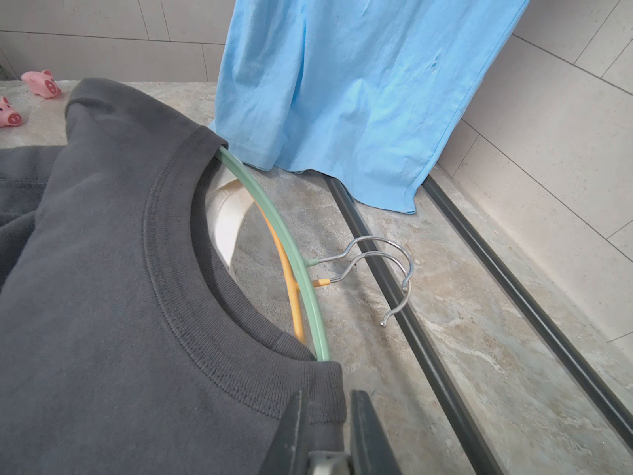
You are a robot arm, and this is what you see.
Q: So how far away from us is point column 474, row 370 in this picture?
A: 27.5 cm
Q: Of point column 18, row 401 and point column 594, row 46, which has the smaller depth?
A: point column 18, row 401
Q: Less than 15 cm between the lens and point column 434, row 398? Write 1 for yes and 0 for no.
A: 0
